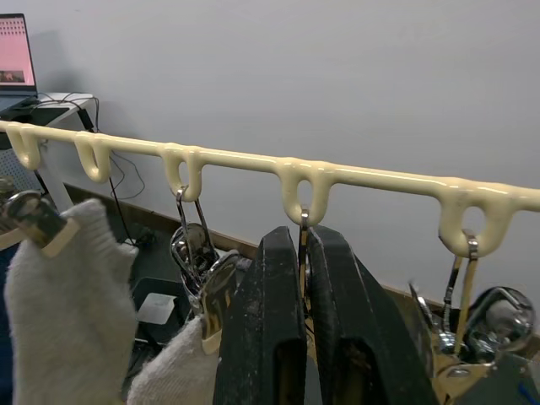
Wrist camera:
Tell me the distance between the camera and the clip @ (303, 222).
(a) 4.3 in (b) 9.2 in
Answer: (a) 4.3 in
Ranking point (478, 190) and point (378, 297) by distance from the camera, which comes out farther?
(a) point (478, 190) (b) point (378, 297)
Answer: (a) point (478, 190)
Compute the norm of the vector from point (518, 196) to the clip @ (303, 222).
(a) 1.1 in (b) 2.5 in (c) 1.6 in (d) 0.7 in
Answer: (b) 2.5 in
Q: distance between point (478, 190) and point (474, 237)? Give it in inches.
Answer: 0.7 in.
does point (15, 65) sit further than 24 in away from the lens
(a) Yes (b) No
Answer: (a) Yes
At what distance from the camera does point (270, 249) appear?
(a) 2.0 in (b) 3.3 in
Answer: (b) 3.3 in
